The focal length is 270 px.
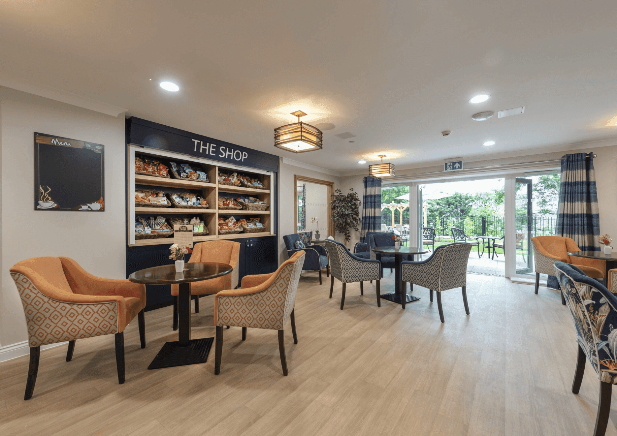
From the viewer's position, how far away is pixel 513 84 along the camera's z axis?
8.14ft

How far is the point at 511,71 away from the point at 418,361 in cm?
256

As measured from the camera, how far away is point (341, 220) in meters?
7.09

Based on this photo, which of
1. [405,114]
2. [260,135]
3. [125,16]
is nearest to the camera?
[125,16]

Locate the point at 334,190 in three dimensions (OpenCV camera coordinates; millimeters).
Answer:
(690, -735, 7348)

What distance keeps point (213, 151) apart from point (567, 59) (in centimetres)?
412

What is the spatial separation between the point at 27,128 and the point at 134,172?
1052mm

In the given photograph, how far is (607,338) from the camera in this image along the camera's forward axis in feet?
4.75

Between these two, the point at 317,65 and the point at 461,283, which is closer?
the point at 317,65

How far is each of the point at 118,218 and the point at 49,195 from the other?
66cm

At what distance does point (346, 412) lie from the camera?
1.72m

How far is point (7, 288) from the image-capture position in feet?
8.05

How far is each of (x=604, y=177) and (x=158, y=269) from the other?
21.5 ft

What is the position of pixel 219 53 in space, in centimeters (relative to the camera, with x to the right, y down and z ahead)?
(-66, -123, 203)

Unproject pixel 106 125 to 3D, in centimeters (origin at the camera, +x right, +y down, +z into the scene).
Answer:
(-230, -106, 310)

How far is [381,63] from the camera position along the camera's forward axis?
7.09 ft

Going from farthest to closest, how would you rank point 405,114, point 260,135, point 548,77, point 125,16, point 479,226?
1. point 479,226
2. point 260,135
3. point 405,114
4. point 548,77
5. point 125,16

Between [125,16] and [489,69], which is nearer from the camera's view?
[125,16]

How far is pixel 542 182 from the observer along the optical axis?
16.6ft

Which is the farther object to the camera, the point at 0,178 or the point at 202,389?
the point at 0,178

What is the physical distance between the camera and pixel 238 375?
2.14 meters

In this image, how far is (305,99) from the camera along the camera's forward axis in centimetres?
282

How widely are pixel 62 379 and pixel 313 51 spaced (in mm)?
3127
